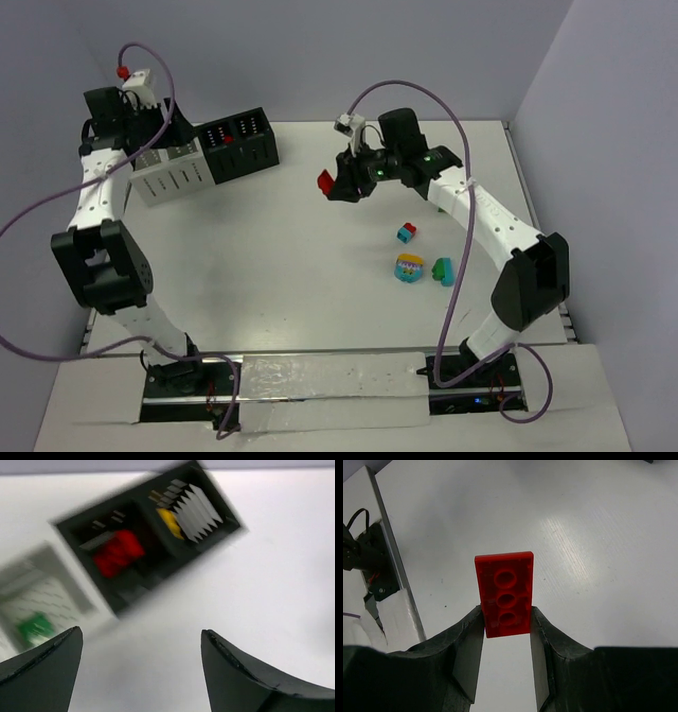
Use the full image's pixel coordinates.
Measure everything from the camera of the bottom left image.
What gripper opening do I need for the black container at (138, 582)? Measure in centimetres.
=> 10.0
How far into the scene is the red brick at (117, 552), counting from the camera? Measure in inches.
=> 12.6
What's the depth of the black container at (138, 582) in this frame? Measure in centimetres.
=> 26.3
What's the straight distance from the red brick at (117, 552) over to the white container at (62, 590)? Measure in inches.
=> 3.4
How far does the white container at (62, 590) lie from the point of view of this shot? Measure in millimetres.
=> 341
